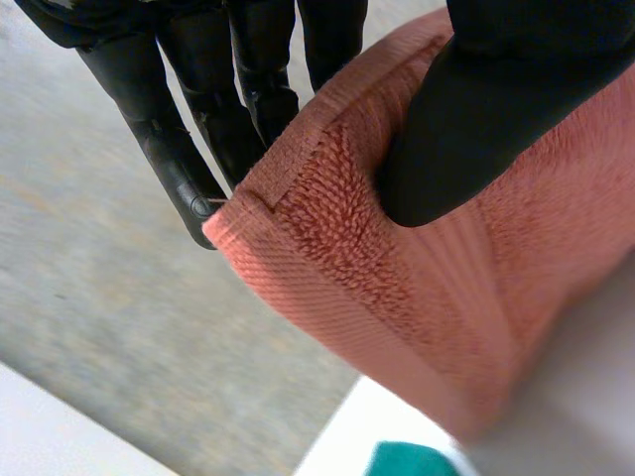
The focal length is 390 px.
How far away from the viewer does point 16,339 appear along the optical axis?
58.3 cm

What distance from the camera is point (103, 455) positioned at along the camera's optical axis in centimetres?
54.1

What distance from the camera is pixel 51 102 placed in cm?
59.3

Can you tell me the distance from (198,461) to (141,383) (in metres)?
0.158

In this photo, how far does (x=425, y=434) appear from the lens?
0.420 meters

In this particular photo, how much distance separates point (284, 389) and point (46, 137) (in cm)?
54.5

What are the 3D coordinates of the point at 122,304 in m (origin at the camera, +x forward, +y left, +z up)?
(0.607, 0.307, -0.100)

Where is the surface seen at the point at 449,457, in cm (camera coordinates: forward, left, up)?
(36.7, -12.5, -20.6)

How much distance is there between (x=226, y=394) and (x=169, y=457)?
0.132 metres

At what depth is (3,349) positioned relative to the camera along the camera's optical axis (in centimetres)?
58.0

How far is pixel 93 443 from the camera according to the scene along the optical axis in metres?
0.551

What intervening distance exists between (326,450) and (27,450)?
0.398 m

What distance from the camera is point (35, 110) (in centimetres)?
58.9

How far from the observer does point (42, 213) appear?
1.936ft

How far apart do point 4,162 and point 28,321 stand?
9.63 inches

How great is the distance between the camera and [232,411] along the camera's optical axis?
2.071 ft

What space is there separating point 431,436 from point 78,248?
1.838 ft

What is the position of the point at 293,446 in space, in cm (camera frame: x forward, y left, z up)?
(64.6, 4.2, -34.3)

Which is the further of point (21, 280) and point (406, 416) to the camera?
point (21, 280)

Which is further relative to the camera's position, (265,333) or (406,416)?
(265,333)

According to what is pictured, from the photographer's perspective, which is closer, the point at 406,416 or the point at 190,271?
the point at 406,416
